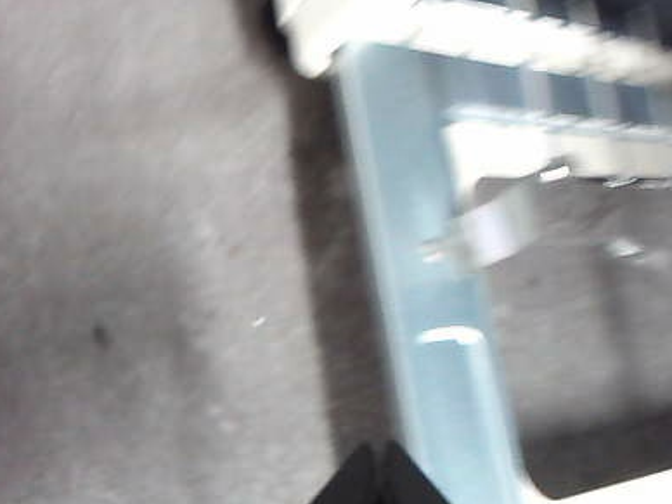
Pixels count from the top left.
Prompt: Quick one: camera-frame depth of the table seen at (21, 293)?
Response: 0.185 m.

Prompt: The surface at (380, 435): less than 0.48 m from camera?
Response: Yes.

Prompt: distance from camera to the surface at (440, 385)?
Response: 0.184 m.

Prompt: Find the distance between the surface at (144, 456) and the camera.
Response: 0.188 m.

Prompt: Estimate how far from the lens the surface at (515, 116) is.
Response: 0.236 m.

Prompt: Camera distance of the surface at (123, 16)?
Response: 0.219 m.

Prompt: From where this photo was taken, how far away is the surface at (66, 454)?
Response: 0.179 m.

